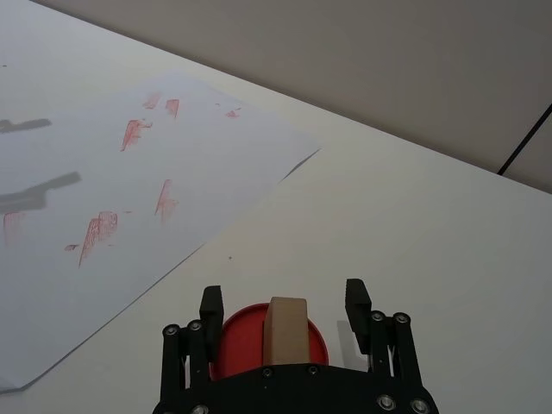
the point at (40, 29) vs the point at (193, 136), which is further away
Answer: The point at (40, 29).
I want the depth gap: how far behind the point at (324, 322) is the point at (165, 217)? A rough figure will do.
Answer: 4 cm.
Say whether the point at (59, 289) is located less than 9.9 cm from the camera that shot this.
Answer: No.
